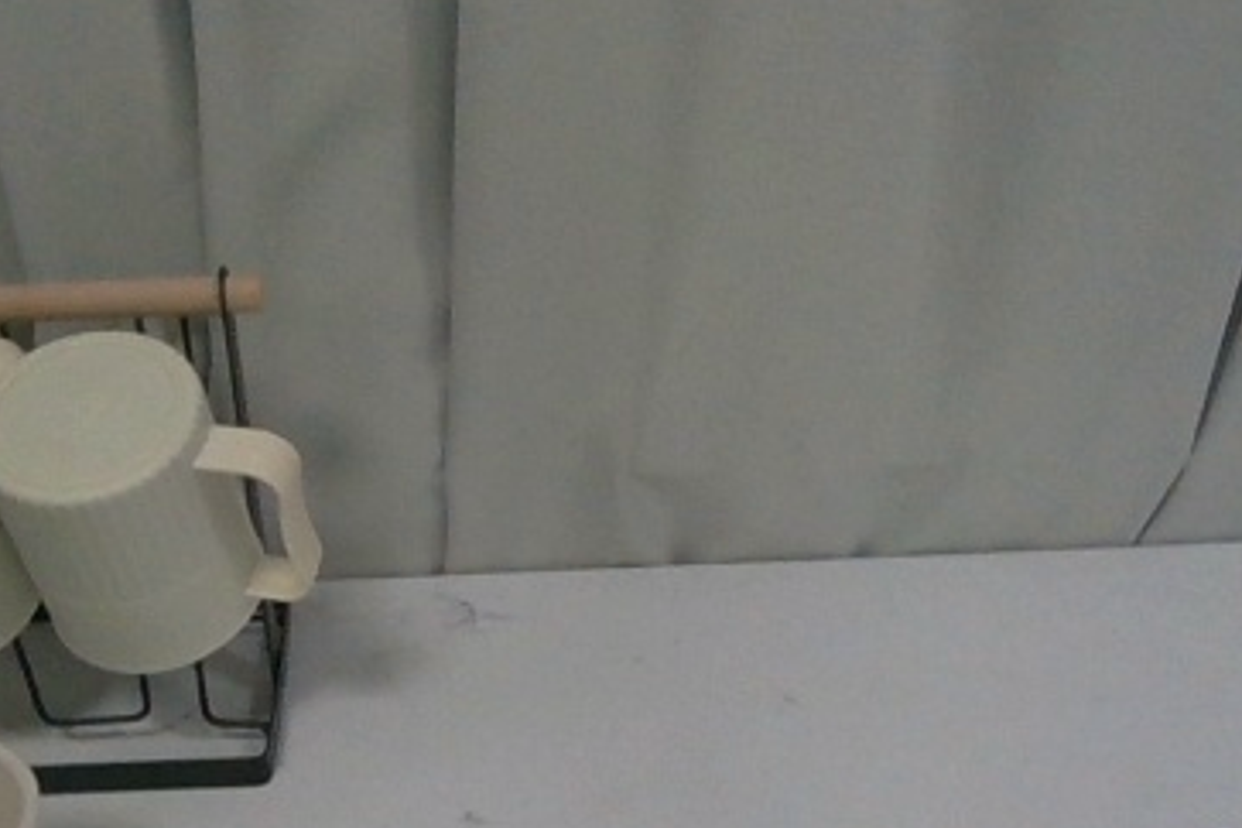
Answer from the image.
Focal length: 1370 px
Determine the physical width of the cup at [107, 463].
(A) 5.4 centimetres
(B) 2.0 centimetres
(C) 3.3 centimetres
(D) 8.8 centimetres
D
